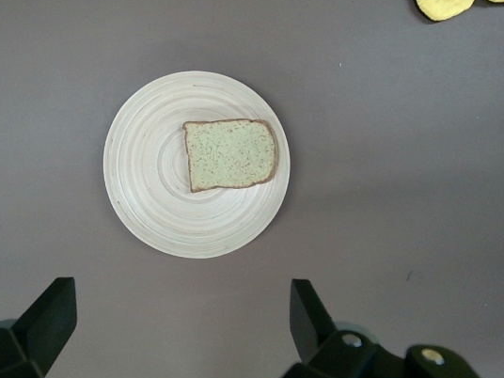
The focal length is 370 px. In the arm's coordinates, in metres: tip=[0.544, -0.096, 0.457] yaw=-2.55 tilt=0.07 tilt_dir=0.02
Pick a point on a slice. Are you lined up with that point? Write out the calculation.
Slice: pixel (233, 153)
Going straight down, the gripper lands at: (215, 187)
Gap right in the image ≈ 0.030 m
Gap up in the image ≈ 0.054 m
Image right, in the arm's axes = (cos(yaw), sin(yaw)) = (cos(-2.55), sin(-2.55)) = (-0.830, -0.558)
Image up, in the arm's axes = (-sin(yaw), cos(yaw)) = (0.558, -0.830)
Move = gap right · image right + gap up · image up = 0.030 · (-0.830, -0.558) + 0.054 · (0.558, -0.830) = (0.005, -0.062) m
New position = tip + move = (0.544, -0.096) + (0.005, -0.062) = (0.549, -0.158) m
Distance to move = √(0.005² + (-0.062)²) = 0.062 m
Lined up (within 0.02 m)? 0.062 ≥ 0.02, so no
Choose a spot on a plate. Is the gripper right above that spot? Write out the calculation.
Plate: pixel (208, 224)
Going straight down, the gripper lands at: (215, 187)
Gap right in the image ≈ -0.012 m
Gap up in the image ≈ -0.063 m
Image right, in the arm's axes = (cos(yaw), sin(yaw)) = (cos(-2.55), sin(-2.55)) = (-0.830, -0.558)
Image up, in the arm's axes = (-sin(yaw), cos(yaw)) = (0.558, -0.830)
Move = gap right · image right + gap up · image up = -0.012 · (-0.830, -0.558) + (-0.063) · (0.558, -0.830) = (-0.025, 0.059) m
New position = tip + move = (0.544, -0.096) + (-0.025, 0.059) = (0.519, -0.037) m
Distance to move = √((-0.025)² + 0.059²) = 0.064 m
Lined up (within 0.02 m)? 0.064 ≥ 0.02, so no
